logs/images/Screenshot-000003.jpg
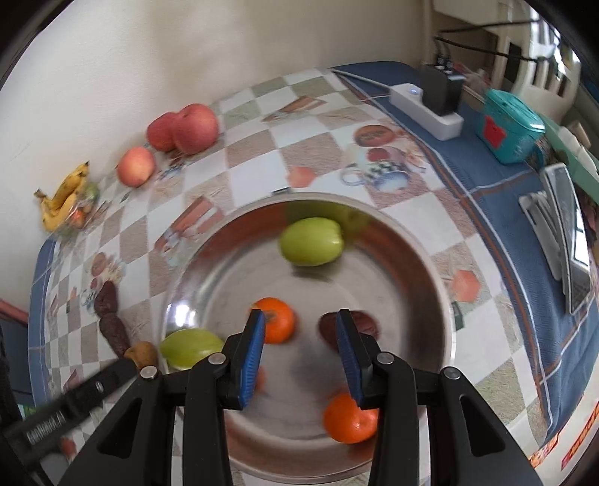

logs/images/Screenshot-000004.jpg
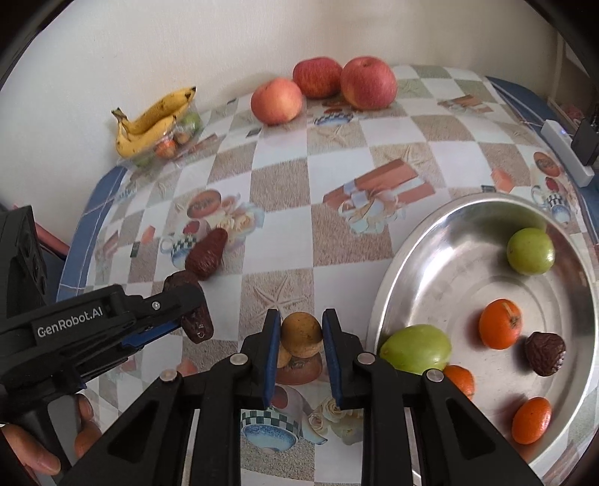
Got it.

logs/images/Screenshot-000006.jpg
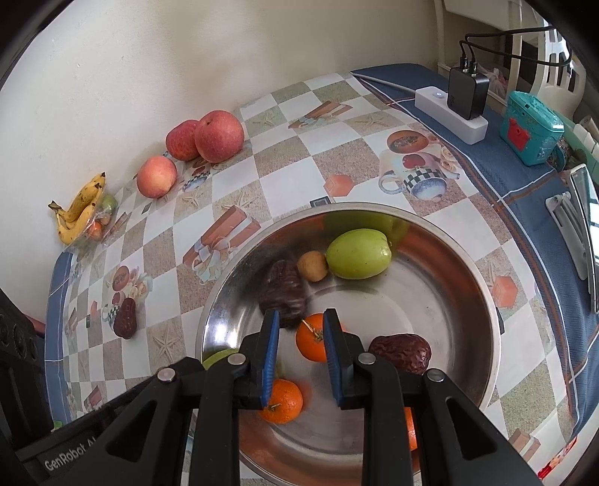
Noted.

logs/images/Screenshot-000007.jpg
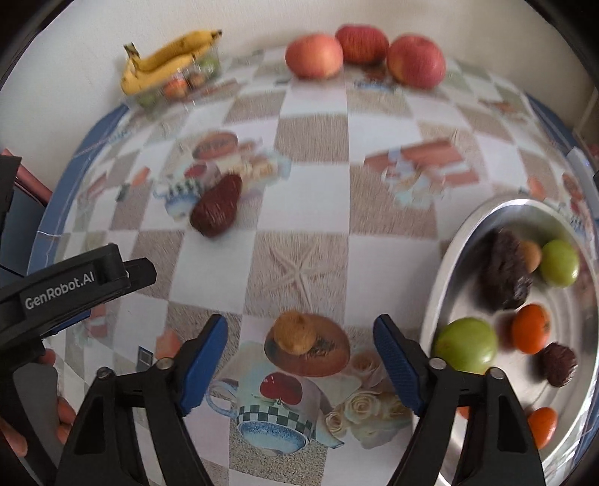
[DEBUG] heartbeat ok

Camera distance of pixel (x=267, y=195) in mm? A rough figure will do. Estimated at 173 mm.
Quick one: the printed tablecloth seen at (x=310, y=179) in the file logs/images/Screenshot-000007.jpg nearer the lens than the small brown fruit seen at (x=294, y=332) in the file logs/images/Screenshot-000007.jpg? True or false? False.
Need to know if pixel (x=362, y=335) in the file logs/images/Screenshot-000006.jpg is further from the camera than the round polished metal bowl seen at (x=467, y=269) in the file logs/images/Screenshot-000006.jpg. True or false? True.
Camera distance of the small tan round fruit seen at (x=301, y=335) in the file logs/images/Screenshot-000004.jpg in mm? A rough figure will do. It's 120 mm away.
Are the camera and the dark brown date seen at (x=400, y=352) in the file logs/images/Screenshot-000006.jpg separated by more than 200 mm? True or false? False.
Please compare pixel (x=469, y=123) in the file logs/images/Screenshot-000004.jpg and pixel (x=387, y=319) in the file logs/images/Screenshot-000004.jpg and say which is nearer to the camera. Pixel (x=387, y=319) in the file logs/images/Screenshot-000004.jpg is nearer the lens.
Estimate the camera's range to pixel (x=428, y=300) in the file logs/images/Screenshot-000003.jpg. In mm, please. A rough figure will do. Roughly 145 mm from the viewpoint.
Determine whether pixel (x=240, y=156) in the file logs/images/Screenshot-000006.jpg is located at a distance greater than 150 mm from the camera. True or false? True.
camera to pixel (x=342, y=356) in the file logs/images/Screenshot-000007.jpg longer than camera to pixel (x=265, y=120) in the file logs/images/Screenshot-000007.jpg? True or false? False.
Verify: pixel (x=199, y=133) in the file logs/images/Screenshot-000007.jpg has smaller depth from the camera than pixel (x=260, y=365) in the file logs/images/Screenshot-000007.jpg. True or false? False.
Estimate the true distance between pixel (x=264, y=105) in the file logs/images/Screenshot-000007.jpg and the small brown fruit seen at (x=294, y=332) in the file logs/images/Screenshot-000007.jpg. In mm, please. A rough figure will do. Best guess: 229 mm.
